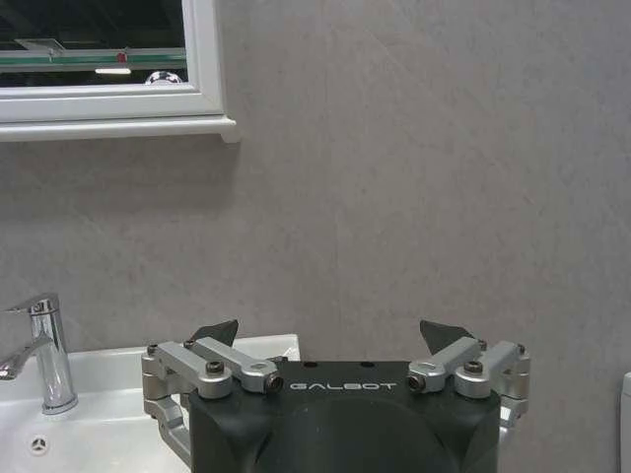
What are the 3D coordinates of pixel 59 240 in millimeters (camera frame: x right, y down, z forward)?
(-443, 3, 676)

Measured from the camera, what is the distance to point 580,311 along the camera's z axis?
78.6cm

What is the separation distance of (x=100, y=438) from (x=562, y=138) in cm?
97.5

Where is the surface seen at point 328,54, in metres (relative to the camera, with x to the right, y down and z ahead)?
(0.033, -0.339, 0.704)

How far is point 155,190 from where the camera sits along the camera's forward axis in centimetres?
68.7

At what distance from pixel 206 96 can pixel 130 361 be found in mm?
472

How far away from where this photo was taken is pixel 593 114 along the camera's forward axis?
0.76 meters

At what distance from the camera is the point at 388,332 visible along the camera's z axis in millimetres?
750

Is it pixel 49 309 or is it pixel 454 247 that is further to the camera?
pixel 454 247

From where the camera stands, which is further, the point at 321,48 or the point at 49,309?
the point at 321,48

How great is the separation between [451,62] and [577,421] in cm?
78.1

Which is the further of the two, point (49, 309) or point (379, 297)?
point (379, 297)

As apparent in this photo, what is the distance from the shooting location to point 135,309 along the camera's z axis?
698mm

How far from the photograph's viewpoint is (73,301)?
685 millimetres

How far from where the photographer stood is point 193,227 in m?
0.70

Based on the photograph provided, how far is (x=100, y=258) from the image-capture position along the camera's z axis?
68.5cm

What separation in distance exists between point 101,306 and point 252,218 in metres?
0.32

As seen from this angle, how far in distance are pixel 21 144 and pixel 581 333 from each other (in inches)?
44.24

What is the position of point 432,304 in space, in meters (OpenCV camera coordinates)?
(0.238, 0.127, 0.755)

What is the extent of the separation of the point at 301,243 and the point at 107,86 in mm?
401

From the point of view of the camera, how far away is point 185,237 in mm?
698
